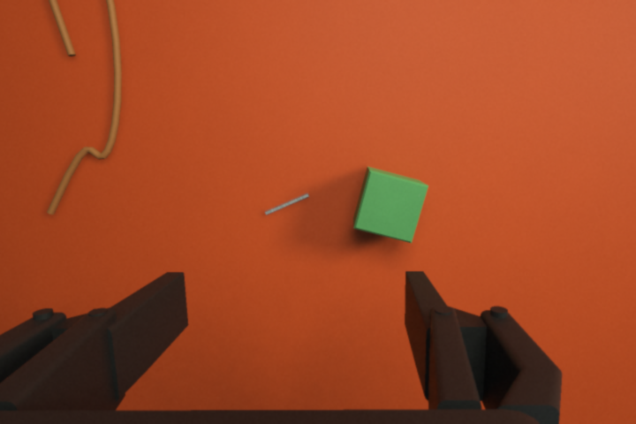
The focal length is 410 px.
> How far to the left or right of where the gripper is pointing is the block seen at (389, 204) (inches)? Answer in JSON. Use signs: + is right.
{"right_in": 1.7}
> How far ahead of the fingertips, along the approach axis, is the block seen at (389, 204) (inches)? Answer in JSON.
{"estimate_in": 3.5}
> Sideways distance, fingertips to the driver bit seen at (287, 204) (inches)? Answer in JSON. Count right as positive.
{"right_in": -0.9}
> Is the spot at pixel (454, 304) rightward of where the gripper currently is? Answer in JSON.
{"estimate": true}
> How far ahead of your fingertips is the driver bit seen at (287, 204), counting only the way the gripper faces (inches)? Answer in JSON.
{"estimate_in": 4.8}
